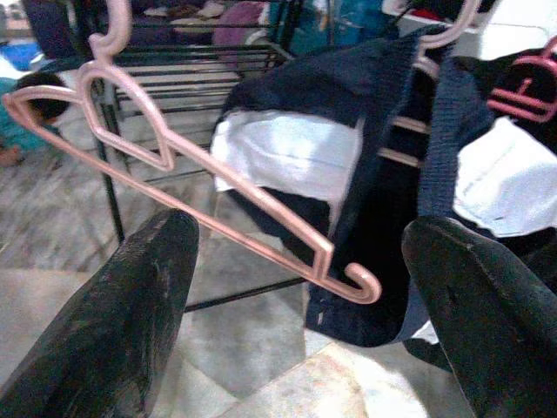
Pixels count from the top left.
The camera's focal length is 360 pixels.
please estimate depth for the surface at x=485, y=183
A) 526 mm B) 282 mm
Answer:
B) 282 mm
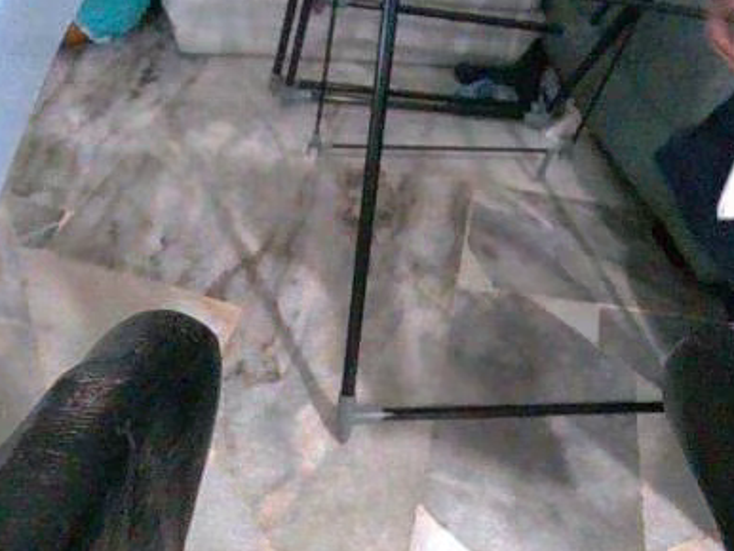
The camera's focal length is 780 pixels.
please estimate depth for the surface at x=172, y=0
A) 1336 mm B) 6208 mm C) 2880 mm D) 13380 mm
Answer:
A) 1336 mm
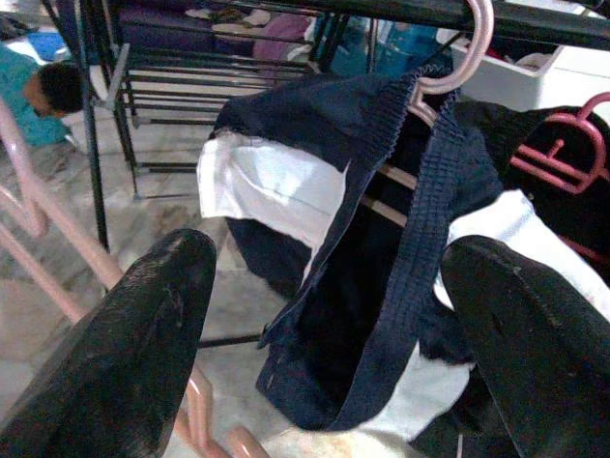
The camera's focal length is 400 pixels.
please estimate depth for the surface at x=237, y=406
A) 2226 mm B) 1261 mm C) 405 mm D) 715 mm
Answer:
D) 715 mm
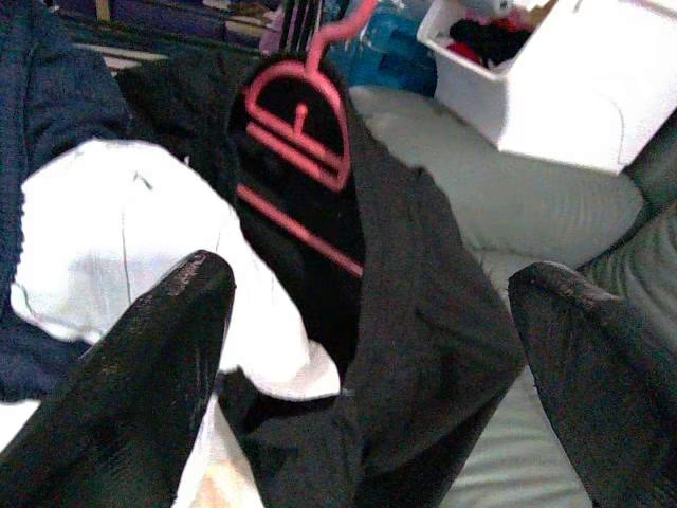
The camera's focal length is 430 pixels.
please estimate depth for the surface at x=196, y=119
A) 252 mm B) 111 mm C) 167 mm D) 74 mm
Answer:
A) 252 mm
